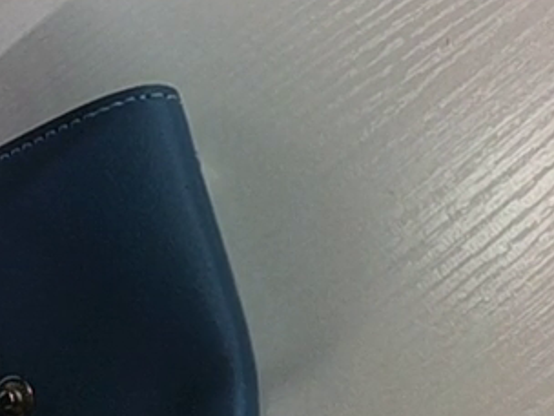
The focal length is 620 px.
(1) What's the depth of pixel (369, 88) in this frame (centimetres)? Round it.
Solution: Roughly 12 cm from the viewpoint.
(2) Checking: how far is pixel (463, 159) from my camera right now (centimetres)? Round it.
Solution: Its depth is about 11 cm.
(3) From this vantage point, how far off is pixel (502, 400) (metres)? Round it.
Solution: 0.10 m from the camera.
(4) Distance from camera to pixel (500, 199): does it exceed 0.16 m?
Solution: nope
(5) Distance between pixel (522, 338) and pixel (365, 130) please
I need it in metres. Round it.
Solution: 0.05 m
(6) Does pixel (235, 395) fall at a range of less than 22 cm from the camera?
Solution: yep
